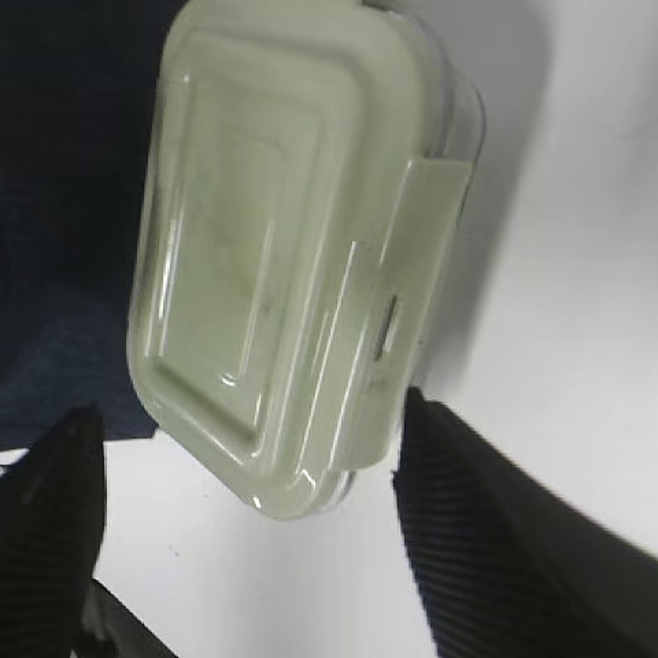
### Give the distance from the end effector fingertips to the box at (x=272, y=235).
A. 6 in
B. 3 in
B

